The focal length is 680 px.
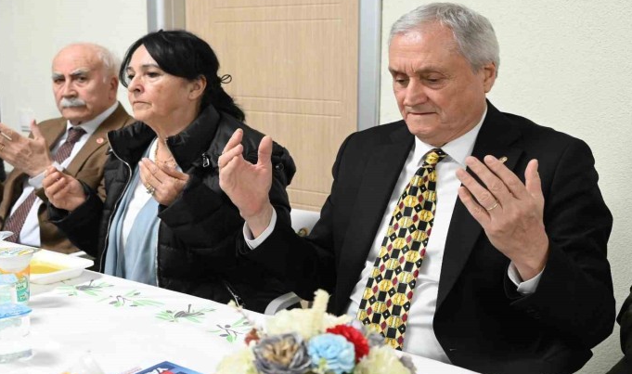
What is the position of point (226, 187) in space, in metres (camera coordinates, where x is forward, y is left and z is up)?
(1.69, 0.22, 0.00)

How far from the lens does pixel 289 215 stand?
2130mm

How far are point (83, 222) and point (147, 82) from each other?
54 centimetres

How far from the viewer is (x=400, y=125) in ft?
6.42

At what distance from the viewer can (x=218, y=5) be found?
3.65 m

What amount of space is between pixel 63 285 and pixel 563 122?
1.84 m

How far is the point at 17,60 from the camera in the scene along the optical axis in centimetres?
449

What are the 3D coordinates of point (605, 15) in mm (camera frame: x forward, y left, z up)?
(2408, -1043, 618)

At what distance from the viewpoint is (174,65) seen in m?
2.27

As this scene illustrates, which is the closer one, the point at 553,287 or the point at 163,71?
the point at 553,287

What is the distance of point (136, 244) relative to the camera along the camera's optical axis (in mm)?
2223

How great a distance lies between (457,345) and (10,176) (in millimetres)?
2249

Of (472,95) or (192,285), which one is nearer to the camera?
(472,95)

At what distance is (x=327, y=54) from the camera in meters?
3.31

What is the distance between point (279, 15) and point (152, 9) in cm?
82

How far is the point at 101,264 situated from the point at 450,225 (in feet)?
4.25

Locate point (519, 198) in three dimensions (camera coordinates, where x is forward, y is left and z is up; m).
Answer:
(1.34, -0.41, -0.02)

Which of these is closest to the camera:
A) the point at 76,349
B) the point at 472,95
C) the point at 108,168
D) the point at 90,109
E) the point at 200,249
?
the point at 76,349

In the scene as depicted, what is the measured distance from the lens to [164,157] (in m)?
2.36

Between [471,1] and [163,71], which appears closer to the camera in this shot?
[163,71]

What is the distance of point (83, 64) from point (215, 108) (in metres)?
0.97

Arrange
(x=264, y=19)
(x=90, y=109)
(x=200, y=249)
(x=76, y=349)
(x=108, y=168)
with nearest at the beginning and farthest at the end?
(x=76, y=349) < (x=200, y=249) < (x=108, y=168) < (x=90, y=109) < (x=264, y=19)

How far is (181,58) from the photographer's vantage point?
228 centimetres
